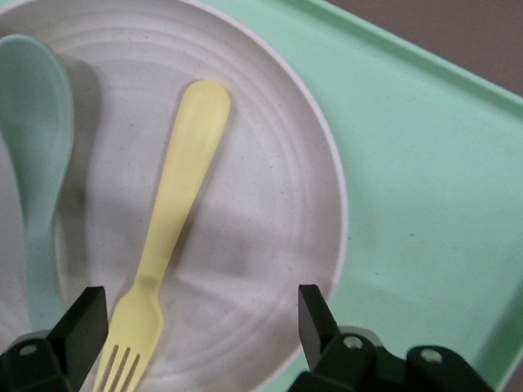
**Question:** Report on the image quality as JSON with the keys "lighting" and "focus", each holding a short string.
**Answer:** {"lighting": "soft, with gentle shadows", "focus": "slightly soft"}

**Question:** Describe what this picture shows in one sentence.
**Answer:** A pale yellow fork and a grey-green spoon lie on a pale pinkish plate in a light green tray, with black gripper fingers at the bottom edge.

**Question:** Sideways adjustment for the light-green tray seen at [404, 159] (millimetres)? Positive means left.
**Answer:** -96

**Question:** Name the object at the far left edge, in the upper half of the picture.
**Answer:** A grey-green spoon

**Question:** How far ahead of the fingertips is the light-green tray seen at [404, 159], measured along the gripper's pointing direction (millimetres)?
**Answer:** 26

